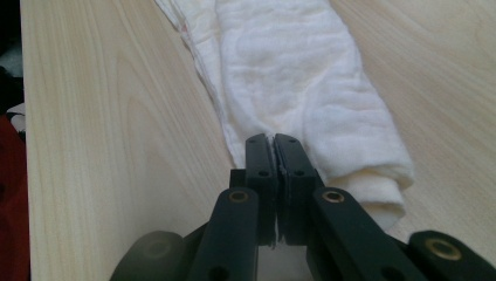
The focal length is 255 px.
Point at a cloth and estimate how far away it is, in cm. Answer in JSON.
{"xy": [292, 75], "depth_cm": 11.0}
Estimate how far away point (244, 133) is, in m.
0.11
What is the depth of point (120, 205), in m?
0.12
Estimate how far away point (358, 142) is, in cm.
8.6
